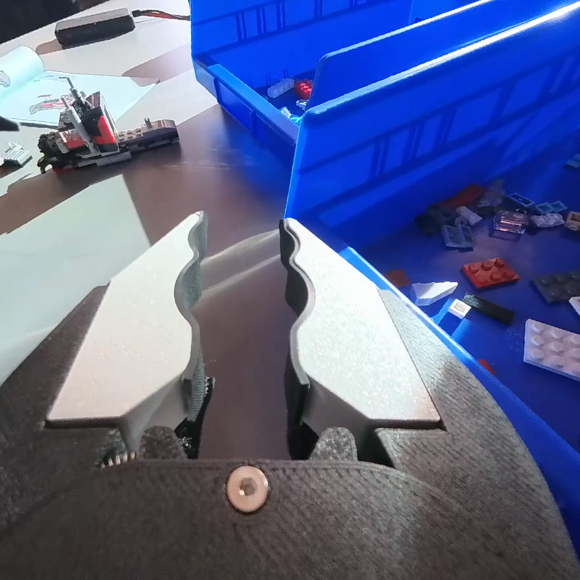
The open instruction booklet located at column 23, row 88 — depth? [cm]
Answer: 39.5 cm.
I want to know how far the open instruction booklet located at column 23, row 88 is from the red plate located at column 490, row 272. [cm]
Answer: 56.8 cm.
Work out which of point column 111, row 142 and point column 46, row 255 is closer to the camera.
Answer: Point column 46, row 255.
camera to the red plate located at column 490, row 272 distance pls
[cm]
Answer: 21.5 cm.
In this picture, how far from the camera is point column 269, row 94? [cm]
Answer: 34.7 cm.
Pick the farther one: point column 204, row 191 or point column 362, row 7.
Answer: Point column 362, row 7.
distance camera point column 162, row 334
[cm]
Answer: 7.8 cm.
